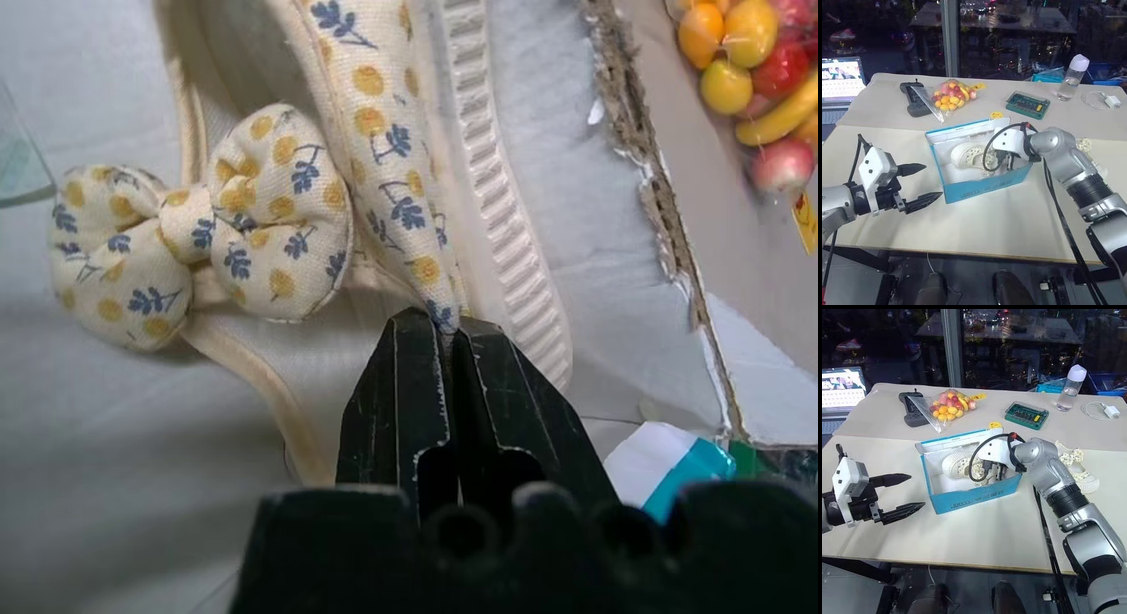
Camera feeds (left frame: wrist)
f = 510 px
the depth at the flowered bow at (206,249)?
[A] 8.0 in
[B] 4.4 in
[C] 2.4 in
B
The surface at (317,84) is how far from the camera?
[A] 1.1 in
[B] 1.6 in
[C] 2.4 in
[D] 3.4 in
D
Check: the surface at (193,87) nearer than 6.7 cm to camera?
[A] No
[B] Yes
A
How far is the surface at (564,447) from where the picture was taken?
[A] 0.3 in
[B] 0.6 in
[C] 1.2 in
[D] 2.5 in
D
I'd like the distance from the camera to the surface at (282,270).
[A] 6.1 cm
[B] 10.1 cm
B
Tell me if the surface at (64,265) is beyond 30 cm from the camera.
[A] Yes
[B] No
B
